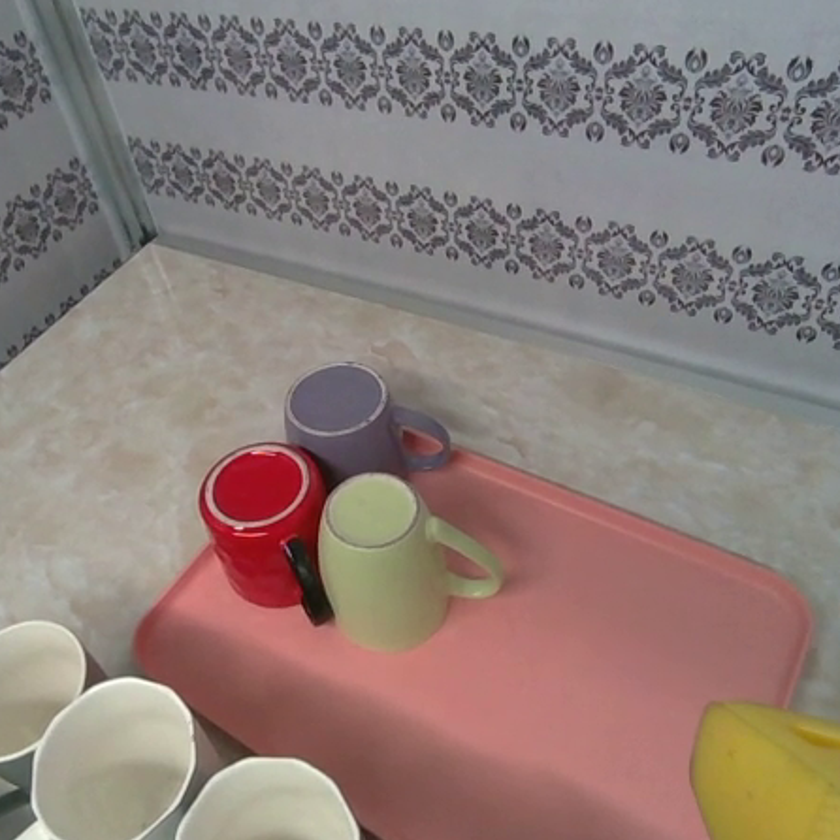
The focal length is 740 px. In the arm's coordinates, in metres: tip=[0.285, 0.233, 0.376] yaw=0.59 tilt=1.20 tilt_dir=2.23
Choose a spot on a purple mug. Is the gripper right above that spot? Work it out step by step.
Purple mug: at (355, 419)
Spot straight below the gripper: below the picture
Gap right in the picture ≈ -0.024 m
Gap up in the picture ≈ 0.329 m
Picture right, in the arm's axes = (cos(yaw), sin(yaw)) = (cos(0.59), sin(0.59)) = (0.831, 0.556)
Picture up, in the arm's axes = (-sin(yaw), cos(yaw)) = (-0.556, 0.831)
Move = gap right × picture right + gap up × picture up = -0.024 × (0.831, 0.556) + 0.329 × (-0.556, 0.831) = (-0.203, 0.260) m
Target = tip + move = (0.285, 0.233) + (-0.203, 0.260) = (0.082, 0.493) m
Length of the move = √((-0.203)² + 0.260²) = 0.330 m
Lined up (within 0.02 m)? 0.330 ≥ 0.02, so no
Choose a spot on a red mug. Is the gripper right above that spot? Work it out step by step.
Red mug: at (266, 518)
Spot straight below the gripper: below the picture
Gap right in the picture ≈ -0.084 m
Gap up in the picture ≈ 0.254 m
Picture right, in the arm's axes = (cos(yaw), sin(yaw)) = (cos(0.59), sin(0.59)) = (0.831, 0.556)
Picture up, in the arm's axes = (-sin(yaw), cos(yaw)) = (-0.556, 0.831)
Move = gap right × picture right + gap up × picture up = -0.084 × (0.831, 0.556) + 0.254 × (-0.556, 0.831) = (-0.211, 0.164) m
Target = tip + move = (0.285, 0.233) + (-0.211, 0.164) = (0.074, 0.397) m
Length of the move = √((-0.211)² + 0.164²) = 0.267 m
Lined up (within 0.02 m)? 0.267 ≥ 0.02, so no
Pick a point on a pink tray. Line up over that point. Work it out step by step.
Pink tray: at (609, 641)
Spot straight below the gripper: below the picture
Gap right in the picture ≈ 0.121 m
Gap up in the picture ≈ 0.196 m
Picture right, in the arm's axes = (cos(yaw), sin(yaw)) = (cos(0.59), sin(0.59)) = (0.831, 0.556)
Picture up, in the arm's axes = (-sin(yaw), cos(yaw)) = (-0.556, 0.831)
Move = gap right × picture right + gap up × picture up = 0.121 × (0.831, 0.556) + 0.196 × (-0.556, 0.831) = (-0.008, 0.230) m
Target = tip + move = (0.285, 0.233) + (-0.008, 0.230) = (0.277, 0.463) m
Length of the move = √((-0.008)² + 0.230²) = 0.230 m
Lined up to begin with (within 0.02 m)? 0.230 ≥ 0.02, so no
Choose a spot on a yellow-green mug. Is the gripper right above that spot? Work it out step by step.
Yellow-green mug: at (383, 556)
Spot straight below the gripper: below the picture
Gap right in the picture ≈ -0.011 m
Gap up in the picture ≈ 0.211 m
Picture right, in the arm's axes = (cos(yaw), sin(yaw)) = (cos(0.59), sin(0.59)) = (0.831, 0.556)
Picture up, in the arm's axes = (-sin(yaw), cos(yaw)) = (-0.556, 0.831)
Move = gap right × picture right + gap up × picture up = -0.011 × (0.831, 0.556) + 0.211 × (-0.556, 0.831) = (-0.126, 0.169) m
Target = tip + move = (0.285, 0.233) + (-0.126, 0.169) = (0.159, 0.402) m
Length of the move = √((-0.126)² + 0.169²) = 0.211 m
Lined up (within 0.02 m)? 0.211 ≥ 0.02, so no
